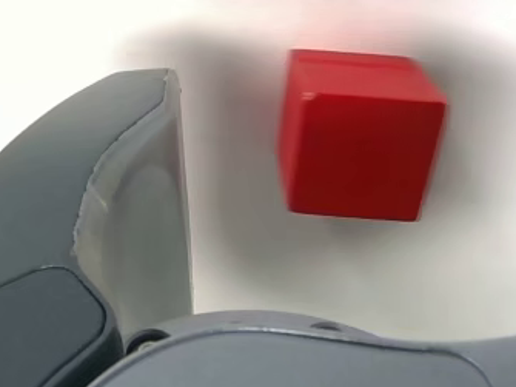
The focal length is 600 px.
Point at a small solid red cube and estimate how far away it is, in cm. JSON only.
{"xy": [362, 114], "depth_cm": 16.8}
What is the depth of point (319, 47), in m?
0.20
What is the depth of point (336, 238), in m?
0.23
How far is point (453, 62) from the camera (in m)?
0.20
